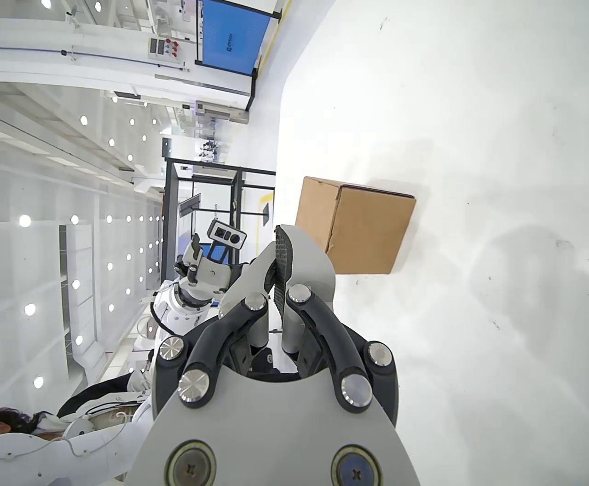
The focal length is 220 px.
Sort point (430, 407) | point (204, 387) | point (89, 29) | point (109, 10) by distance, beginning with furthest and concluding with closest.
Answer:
point (109, 10) > point (89, 29) > point (430, 407) > point (204, 387)

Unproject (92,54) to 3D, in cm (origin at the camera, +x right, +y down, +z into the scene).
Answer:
(-248.9, -240.0, 274.9)

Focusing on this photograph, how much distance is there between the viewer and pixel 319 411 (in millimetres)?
53

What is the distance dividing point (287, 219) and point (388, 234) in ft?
1.103

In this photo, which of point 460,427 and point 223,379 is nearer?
point 223,379

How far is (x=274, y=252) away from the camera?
120 millimetres

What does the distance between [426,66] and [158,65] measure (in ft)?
13.813

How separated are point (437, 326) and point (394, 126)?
0.201m

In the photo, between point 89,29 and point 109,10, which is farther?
point 109,10

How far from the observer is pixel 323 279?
0.097 m

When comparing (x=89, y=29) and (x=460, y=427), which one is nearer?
(x=460, y=427)

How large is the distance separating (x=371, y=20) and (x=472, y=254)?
30.8 centimetres

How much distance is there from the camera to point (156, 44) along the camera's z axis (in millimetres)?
3050

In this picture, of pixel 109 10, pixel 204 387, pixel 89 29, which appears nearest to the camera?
pixel 204 387

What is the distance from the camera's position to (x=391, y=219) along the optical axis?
203 mm

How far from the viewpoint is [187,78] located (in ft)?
11.008

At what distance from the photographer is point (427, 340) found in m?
0.185

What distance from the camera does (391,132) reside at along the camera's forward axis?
232 mm

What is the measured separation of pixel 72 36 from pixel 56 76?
0.563 meters

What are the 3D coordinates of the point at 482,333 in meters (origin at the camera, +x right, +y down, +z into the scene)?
(0.144, 0.071, 0.143)

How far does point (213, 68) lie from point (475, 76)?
4.443 metres

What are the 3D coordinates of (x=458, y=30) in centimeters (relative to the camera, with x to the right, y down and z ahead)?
(14.6, -16.5, 15.7)

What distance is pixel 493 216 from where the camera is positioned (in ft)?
0.459
